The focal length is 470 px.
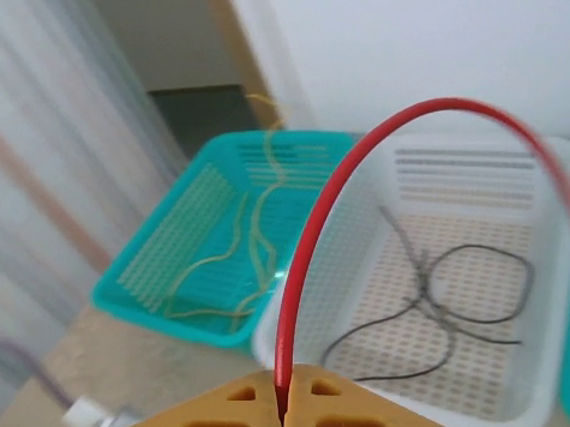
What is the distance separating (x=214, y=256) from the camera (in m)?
0.73

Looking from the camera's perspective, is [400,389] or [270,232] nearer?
[400,389]

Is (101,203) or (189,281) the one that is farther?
(101,203)

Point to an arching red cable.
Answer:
(315, 234)

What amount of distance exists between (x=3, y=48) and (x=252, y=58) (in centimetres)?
37.7

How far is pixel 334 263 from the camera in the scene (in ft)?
1.87

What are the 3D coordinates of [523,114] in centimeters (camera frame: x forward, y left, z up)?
(64.7, -32.7, 13.5)

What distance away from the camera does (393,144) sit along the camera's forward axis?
2.052 feet

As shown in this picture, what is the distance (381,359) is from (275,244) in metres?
0.25

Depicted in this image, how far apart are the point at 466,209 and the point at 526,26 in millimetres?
229

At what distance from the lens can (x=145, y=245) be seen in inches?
26.53

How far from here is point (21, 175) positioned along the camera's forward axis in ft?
2.40

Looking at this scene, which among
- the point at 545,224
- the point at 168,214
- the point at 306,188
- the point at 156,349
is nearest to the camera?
the point at 545,224

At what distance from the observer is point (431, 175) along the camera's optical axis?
62.2cm

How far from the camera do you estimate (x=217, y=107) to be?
285.7 centimetres

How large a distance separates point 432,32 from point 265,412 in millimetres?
642

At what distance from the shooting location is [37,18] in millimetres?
729

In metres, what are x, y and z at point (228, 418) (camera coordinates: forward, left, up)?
(0.072, 0.009, -0.031)
